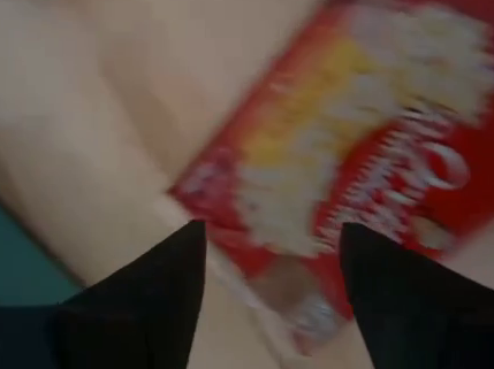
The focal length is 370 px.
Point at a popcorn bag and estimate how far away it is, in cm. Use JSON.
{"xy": [431, 100], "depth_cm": 14.3}
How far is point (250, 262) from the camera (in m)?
0.184
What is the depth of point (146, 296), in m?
0.063
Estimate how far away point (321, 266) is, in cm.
16.8
